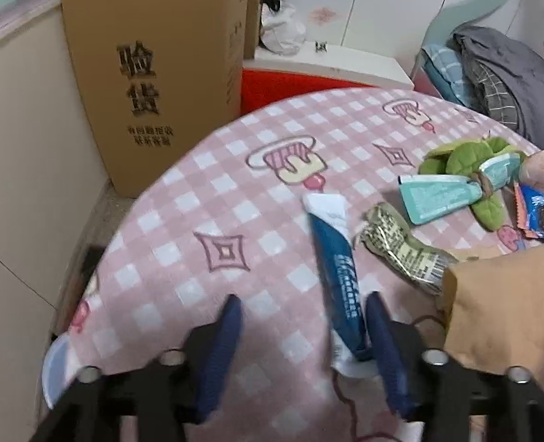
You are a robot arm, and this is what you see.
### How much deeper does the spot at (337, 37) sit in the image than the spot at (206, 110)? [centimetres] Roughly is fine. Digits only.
40

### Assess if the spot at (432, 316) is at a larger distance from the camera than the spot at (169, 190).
no

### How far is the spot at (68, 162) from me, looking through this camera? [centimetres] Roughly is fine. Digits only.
72

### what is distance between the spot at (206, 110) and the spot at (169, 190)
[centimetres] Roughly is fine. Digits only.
65

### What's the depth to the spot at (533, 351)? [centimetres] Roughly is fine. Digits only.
7

